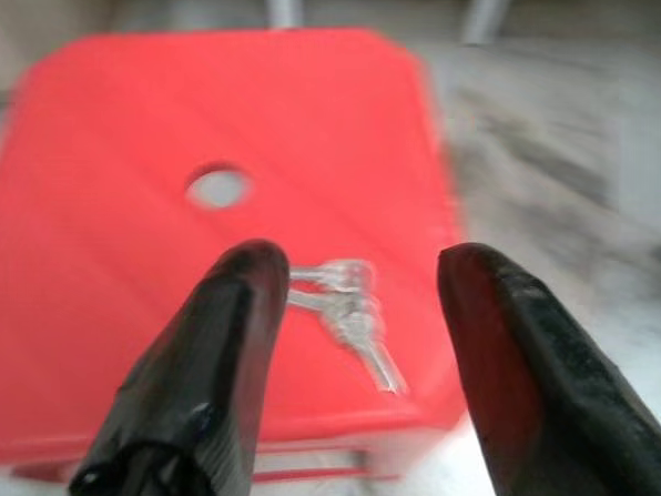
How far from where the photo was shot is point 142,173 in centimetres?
25.1

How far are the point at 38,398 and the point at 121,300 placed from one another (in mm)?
53

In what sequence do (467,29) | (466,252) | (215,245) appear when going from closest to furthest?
(466,252) < (215,245) < (467,29)

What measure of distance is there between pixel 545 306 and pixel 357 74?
0.26 m

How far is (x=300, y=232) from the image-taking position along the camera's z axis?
9.28 inches

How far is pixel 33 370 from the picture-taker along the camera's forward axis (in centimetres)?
20.3

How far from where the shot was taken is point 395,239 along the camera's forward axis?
0.23 meters

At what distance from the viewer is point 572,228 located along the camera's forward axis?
0.79 m

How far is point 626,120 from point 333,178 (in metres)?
0.90

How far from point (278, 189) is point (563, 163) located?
769 millimetres

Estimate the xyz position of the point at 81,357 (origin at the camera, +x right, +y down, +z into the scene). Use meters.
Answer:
(-0.114, 0.050, 0.205)

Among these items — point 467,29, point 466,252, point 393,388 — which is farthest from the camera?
point 467,29

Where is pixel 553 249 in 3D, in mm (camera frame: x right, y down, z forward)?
(387, 2, 767)

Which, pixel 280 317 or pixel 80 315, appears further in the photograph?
pixel 80 315

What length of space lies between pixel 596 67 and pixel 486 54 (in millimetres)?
239

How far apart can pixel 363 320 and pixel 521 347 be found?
150 mm

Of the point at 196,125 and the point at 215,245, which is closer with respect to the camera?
the point at 215,245

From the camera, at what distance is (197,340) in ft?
0.20

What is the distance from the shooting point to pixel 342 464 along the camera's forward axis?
1.765 feet

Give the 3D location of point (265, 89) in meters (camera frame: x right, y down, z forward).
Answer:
(-0.042, -0.101, 0.282)

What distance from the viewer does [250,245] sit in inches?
3.54

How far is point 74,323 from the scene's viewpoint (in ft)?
0.70

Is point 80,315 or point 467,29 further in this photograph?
point 467,29
